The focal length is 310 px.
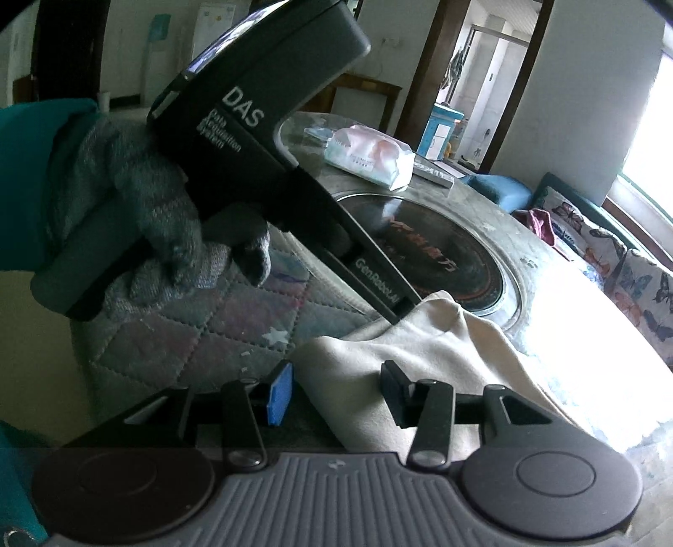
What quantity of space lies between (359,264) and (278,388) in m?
0.060

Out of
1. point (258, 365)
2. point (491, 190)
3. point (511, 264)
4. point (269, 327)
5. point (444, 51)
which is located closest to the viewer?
point (258, 365)

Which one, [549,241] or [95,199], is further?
[549,241]

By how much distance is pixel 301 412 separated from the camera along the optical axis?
0.167 metres

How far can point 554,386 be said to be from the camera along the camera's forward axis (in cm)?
23.0

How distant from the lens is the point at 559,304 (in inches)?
13.85

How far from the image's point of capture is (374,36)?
79.41 inches

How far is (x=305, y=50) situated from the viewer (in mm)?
78

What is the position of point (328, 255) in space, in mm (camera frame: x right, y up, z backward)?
(-4, 15, -125)

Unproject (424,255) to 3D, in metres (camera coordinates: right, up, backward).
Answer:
(0.097, 0.041, -0.339)

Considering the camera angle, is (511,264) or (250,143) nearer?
(250,143)

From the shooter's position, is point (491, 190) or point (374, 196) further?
point (491, 190)

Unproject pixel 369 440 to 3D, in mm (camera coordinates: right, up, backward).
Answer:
(16, -74, -142)

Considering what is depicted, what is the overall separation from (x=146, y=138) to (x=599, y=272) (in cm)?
191.1

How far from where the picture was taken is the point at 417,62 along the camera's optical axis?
6.196 feet

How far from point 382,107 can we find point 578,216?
172.3 cm

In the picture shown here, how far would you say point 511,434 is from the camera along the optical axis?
58 mm

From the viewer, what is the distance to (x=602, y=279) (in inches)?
48.88

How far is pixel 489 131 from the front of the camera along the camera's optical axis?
11.498 ft

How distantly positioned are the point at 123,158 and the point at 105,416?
0.135m

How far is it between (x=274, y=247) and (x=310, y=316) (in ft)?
0.276

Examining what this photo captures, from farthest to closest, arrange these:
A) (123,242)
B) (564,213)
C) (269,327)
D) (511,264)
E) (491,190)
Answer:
(564,213), (491,190), (511,264), (269,327), (123,242)

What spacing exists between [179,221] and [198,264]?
0.073 ft
